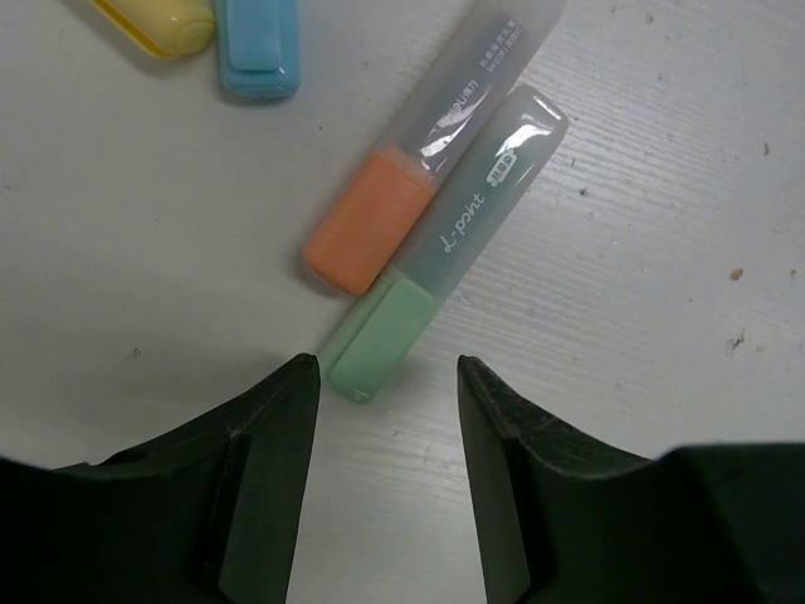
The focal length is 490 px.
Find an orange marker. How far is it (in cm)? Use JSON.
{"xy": [428, 139], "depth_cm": 15.2}
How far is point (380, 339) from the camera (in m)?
0.160
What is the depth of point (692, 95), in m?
0.174
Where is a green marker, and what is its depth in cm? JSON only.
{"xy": [434, 271], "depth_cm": 15.9}
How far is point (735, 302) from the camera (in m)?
0.189
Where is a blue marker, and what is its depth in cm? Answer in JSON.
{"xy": [258, 50], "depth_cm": 14.0}
